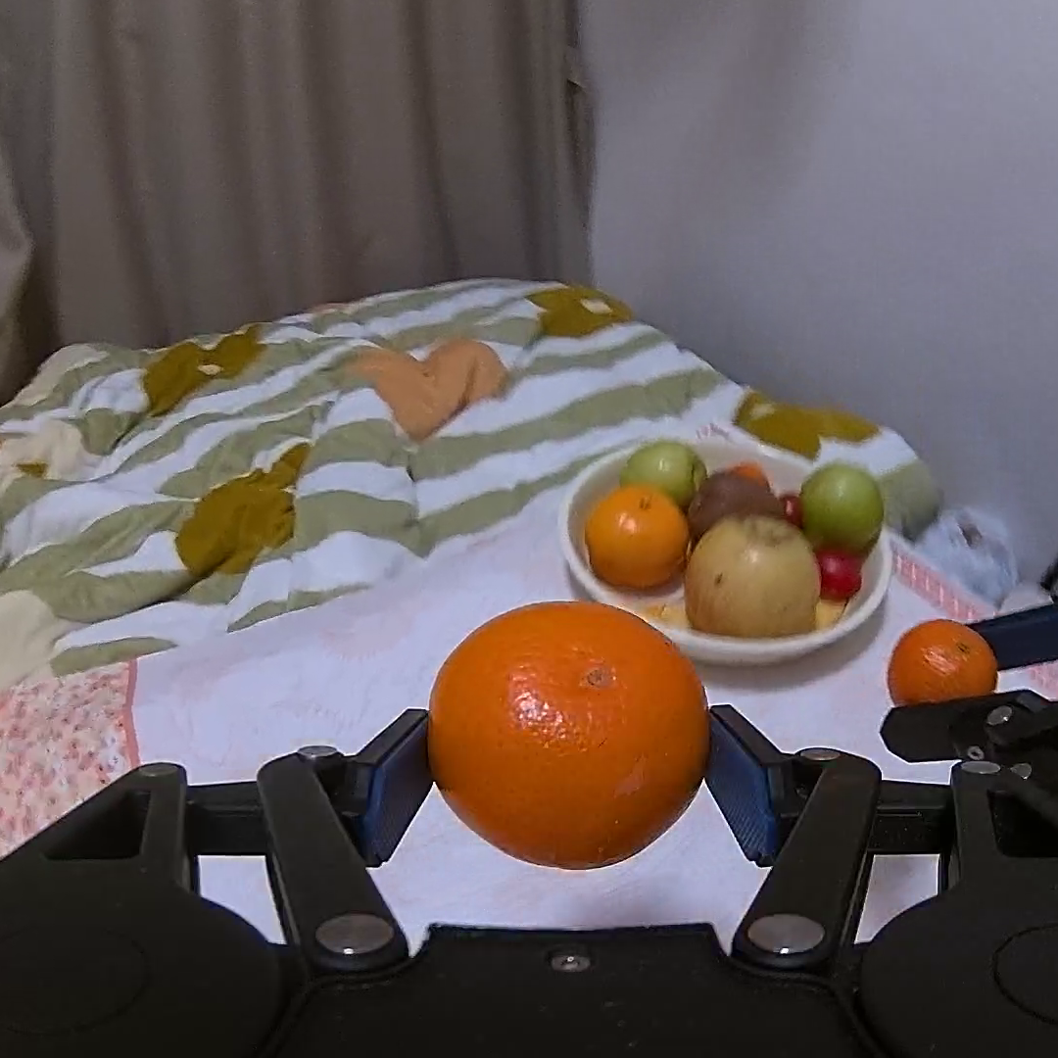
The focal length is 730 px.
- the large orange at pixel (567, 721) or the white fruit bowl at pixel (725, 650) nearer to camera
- The large orange.
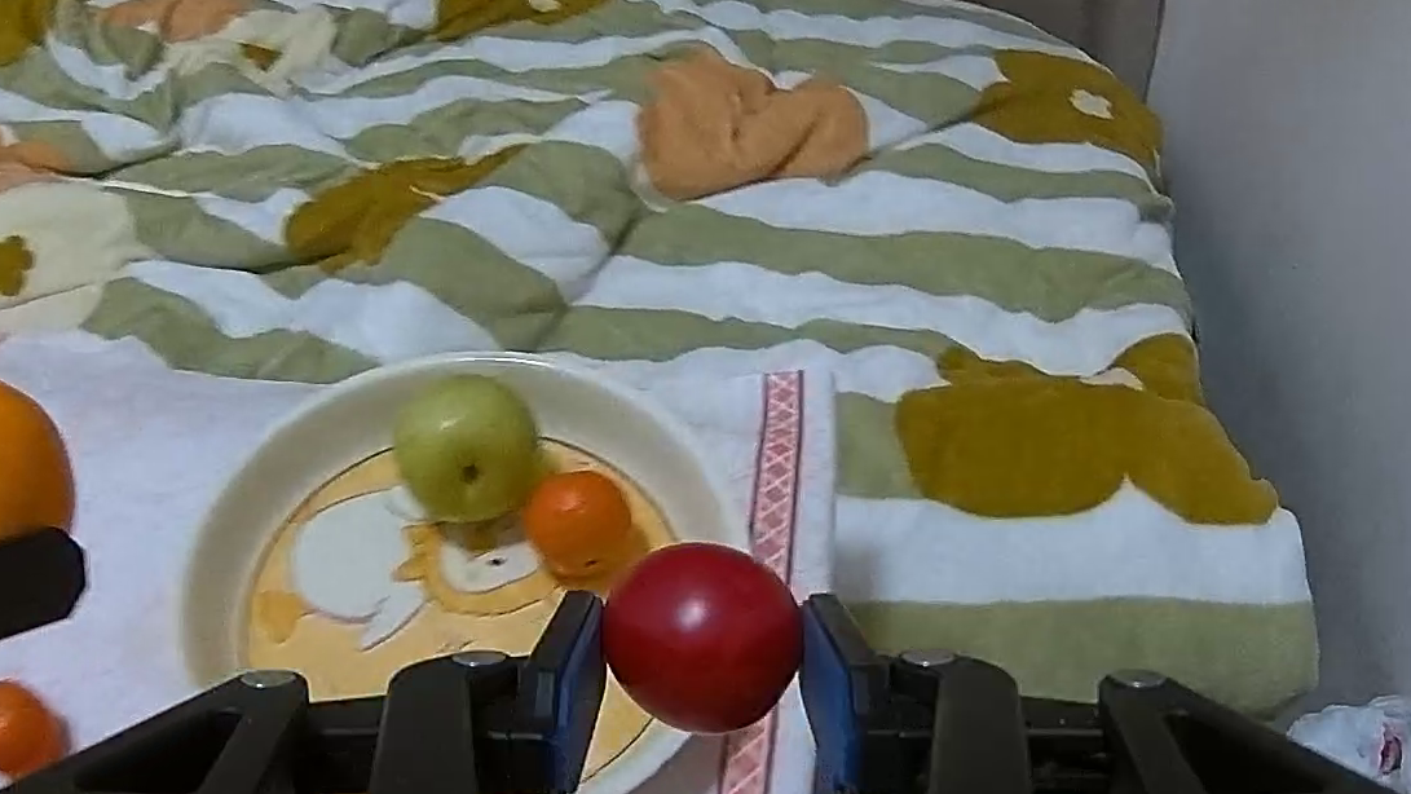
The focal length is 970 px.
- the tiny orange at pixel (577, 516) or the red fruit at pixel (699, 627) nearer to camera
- The red fruit.
